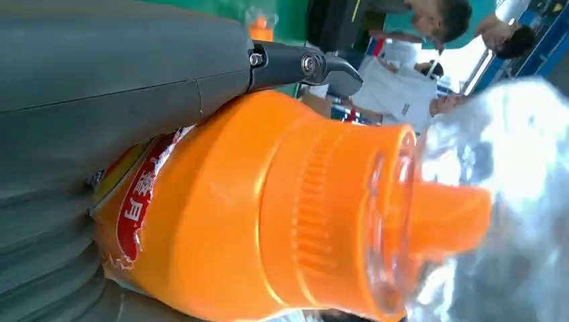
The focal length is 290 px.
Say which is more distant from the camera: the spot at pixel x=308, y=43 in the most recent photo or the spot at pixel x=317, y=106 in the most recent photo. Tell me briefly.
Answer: My answer is the spot at pixel x=317, y=106 in the most recent photo.
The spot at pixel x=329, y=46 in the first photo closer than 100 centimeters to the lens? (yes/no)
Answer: yes
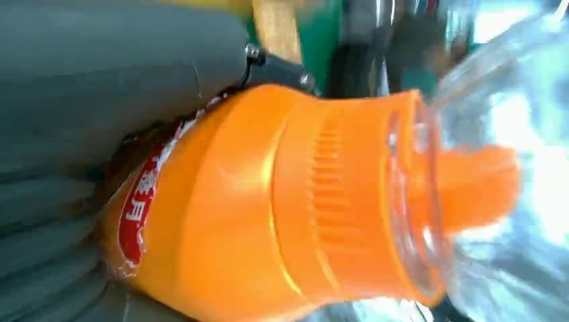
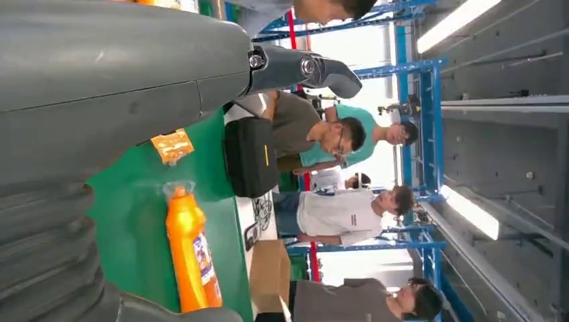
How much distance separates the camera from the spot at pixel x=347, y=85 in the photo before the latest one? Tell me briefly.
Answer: That's 78.9 centimeters.
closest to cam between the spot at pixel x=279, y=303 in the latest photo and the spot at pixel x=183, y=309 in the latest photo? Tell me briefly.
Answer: Should be the spot at pixel x=183, y=309 in the latest photo.
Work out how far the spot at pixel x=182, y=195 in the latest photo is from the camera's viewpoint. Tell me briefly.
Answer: That's 57.6 centimeters.
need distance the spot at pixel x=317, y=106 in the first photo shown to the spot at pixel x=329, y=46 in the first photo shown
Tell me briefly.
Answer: Around 34.3 centimeters.
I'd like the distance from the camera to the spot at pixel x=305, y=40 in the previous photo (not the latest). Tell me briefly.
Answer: It's 64.7 centimeters away.
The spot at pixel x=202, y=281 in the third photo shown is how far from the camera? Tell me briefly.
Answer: Roughly 59.7 centimeters.
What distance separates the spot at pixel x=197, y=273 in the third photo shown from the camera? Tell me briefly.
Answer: It's 58.1 centimeters away.
